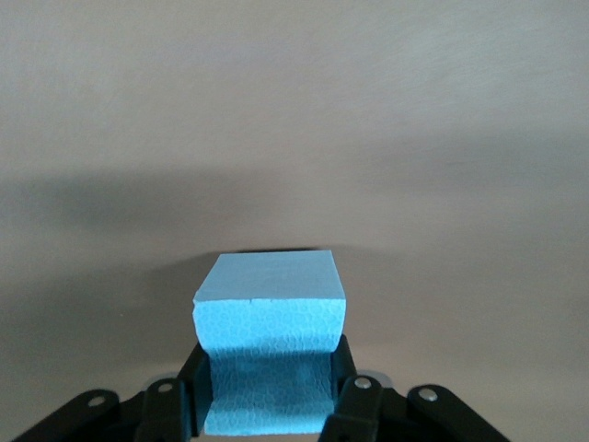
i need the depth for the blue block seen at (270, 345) It's 13.9 cm away.
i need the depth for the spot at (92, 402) It's 10.4 cm away.
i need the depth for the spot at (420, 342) It's 21.9 cm away.
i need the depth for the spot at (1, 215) It's 18.9 cm away.
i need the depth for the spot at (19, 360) It's 21.1 cm away.
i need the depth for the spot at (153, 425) It's 8.9 cm away.
